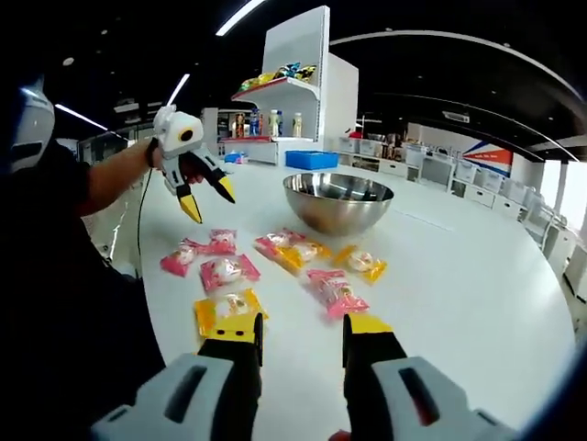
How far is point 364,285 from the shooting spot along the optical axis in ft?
0.762

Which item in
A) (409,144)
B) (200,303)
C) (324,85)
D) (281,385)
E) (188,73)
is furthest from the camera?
(188,73)

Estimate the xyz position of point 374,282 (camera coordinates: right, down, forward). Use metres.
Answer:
(0.097, 0.081, 0.236)

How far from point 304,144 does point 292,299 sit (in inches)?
43.48

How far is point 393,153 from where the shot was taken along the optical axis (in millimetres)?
2226

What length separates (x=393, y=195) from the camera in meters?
0.307

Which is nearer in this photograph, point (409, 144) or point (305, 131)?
point (305, 131)

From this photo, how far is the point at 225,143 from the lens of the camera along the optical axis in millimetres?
1419

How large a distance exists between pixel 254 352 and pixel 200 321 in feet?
0.412

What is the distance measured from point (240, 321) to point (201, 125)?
0.306 m

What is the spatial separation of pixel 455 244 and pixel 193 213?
20.15 inches

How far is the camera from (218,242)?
282 millimetres

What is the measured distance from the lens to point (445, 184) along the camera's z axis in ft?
5.783

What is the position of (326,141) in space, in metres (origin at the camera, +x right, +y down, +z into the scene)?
(0.389, -1.225, 2.811)

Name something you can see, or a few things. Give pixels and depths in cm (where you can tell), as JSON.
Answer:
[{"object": "yellow-wrapped marshmallow", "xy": [229, 310], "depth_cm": 16.3}, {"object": "bowl", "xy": [337, 199]}]

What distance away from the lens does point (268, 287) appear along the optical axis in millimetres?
224

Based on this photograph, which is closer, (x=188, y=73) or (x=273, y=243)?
(x=273, y=243)

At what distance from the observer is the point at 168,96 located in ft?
12.903
